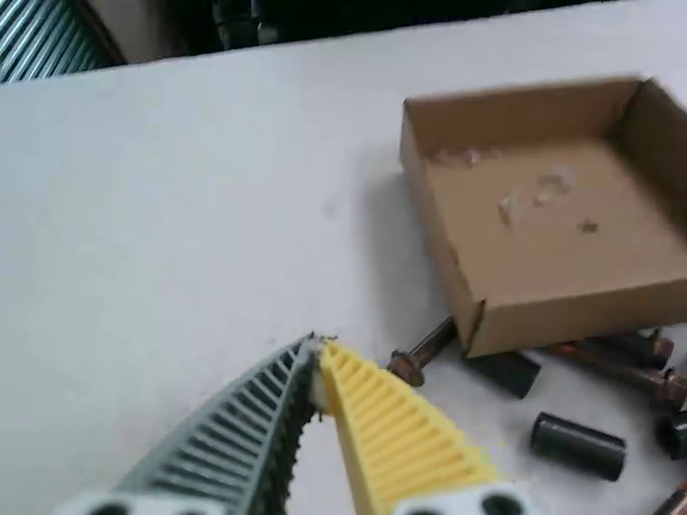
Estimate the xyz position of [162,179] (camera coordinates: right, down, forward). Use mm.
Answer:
(-136, -58, 365)

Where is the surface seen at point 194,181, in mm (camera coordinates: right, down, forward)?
(-110, -56, 359)

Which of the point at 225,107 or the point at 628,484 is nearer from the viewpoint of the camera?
the point at 628,484

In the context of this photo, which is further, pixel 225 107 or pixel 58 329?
pixel 225 107

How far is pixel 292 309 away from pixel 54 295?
153 mm

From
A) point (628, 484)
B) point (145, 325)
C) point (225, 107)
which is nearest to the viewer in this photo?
point (628, 484)

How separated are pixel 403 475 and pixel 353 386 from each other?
1.07 inches

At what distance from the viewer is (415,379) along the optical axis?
0.230m

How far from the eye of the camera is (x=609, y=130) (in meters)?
0.321

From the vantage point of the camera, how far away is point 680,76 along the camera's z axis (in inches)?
14.57

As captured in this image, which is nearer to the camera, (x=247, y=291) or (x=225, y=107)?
(x=247, y=291)

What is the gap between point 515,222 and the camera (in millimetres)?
290

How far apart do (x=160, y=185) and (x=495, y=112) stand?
9.55 inches

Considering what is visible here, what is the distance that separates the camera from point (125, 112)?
16.94 inches

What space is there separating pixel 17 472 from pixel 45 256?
0.146 meters

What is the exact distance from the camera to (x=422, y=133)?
1.072 ft

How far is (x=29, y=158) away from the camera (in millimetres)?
401

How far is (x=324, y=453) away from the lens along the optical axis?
0.225m

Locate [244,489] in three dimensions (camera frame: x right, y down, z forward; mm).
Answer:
(-16, 38, 80)

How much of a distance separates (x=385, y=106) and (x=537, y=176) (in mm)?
139

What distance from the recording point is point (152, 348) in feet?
0.892

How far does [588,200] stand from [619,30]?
0.743ft

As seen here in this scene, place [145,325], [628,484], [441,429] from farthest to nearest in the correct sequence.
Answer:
[145,325]
[628,484]
[441,429]
